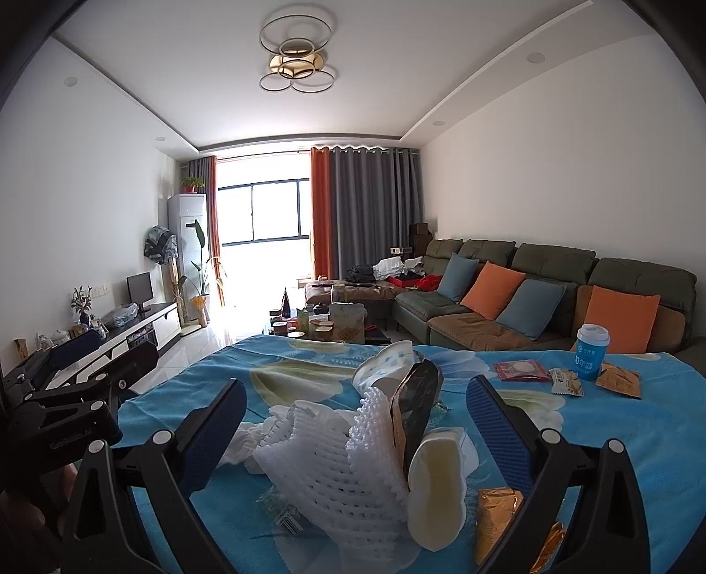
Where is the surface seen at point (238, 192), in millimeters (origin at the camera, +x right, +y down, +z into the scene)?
(-1746, -1696, 3538)

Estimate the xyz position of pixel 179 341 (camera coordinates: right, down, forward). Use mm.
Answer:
(-1911, 389, 2493)

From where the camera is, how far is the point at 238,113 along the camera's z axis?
2.179 meters

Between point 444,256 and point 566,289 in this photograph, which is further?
point 444,256

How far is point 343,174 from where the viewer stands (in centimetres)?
343.9

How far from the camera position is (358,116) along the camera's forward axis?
2619 millimetres

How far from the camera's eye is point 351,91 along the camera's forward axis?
2.063m

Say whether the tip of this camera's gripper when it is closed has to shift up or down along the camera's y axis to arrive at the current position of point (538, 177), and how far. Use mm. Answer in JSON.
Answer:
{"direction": "up", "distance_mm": 1013}

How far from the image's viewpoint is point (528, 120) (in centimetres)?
144.7

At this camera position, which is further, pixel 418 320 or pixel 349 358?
pixel 418 320

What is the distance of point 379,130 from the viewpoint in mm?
3015

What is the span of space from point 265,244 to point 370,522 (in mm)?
4055

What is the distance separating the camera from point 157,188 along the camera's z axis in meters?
2.428

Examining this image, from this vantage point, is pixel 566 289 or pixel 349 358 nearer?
pixel 349 358

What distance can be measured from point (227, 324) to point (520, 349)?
121.31 inches

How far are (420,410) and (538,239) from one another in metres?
2.085

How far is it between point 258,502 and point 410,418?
0.137 metres

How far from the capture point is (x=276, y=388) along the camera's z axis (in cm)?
33.1

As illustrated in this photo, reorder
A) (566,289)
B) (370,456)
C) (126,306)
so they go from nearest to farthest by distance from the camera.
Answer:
(370,456) < (566,289) < (126,306)

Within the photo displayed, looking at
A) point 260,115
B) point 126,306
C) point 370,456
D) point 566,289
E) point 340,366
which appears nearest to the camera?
point 370,456

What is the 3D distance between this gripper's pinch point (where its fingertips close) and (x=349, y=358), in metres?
0.302

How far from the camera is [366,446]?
0.136 meters

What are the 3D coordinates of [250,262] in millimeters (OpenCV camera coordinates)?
(-1564, -648, 3822)

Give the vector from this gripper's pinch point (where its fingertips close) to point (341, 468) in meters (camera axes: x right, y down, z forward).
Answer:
(-0.009, 0.058, 0.009)

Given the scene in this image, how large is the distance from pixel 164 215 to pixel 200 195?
56.0cm

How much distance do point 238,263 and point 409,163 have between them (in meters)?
2.930

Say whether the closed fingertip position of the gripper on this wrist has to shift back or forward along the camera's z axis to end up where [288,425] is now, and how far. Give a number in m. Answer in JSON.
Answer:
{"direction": "forward", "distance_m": 0.034}
